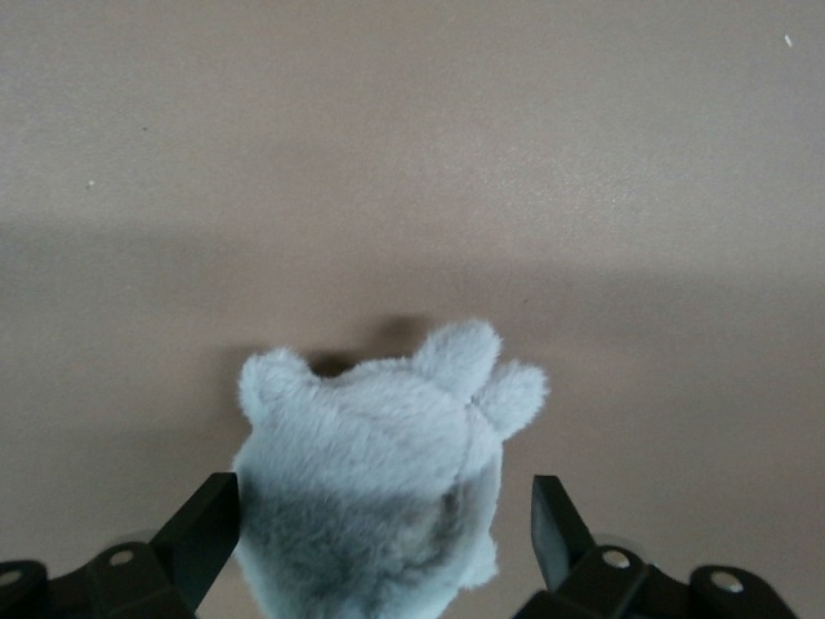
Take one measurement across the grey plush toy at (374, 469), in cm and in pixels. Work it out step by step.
Real span ≈ 8.0 cm
Endpoints: (233, 469), (500, 469)
Span in pixels = 500 − 233 = 267 px
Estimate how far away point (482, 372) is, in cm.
15.6
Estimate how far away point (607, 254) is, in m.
0.198
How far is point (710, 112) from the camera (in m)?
0.196
